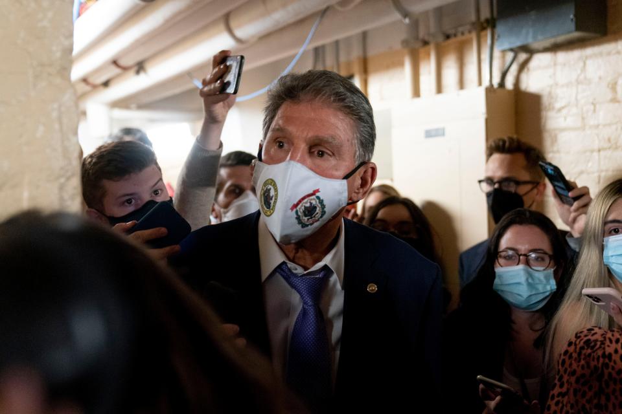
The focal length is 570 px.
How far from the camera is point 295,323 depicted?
1.37 m

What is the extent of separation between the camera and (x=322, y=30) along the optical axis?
12.2 ft

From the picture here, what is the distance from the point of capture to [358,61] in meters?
5.00

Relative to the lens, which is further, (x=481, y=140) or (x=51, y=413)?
(x=481, y=140)

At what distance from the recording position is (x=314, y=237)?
1.46m

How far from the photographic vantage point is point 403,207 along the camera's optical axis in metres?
3.10

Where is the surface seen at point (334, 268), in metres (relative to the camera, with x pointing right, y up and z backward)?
(0.06, -0.15, -1.44)

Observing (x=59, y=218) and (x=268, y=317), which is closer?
(x=59, y=218)

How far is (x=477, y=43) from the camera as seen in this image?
3.98 metres

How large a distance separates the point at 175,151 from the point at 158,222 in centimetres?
648

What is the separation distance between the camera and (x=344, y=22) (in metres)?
3.57

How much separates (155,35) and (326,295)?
3303 mm

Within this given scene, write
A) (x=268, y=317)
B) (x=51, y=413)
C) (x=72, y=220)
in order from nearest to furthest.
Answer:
(x=51, y=413)
(x=72, y=220)
(x=268, y=317)

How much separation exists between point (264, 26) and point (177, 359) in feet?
10.2

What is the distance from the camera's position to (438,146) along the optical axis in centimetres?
395

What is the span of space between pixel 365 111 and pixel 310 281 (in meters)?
0.45

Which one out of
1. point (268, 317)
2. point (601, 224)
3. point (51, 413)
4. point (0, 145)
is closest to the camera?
point (51, 413)

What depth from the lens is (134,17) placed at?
358 centimetres

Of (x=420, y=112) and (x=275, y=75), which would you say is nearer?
(x=420, y=112)

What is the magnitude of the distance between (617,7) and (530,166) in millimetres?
1142

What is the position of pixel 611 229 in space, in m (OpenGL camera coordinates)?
(1.00, -0.07, -1.89)

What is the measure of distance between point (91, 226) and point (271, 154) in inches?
35.3

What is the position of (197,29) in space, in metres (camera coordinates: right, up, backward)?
(-0.80, 1.25, -4.04)
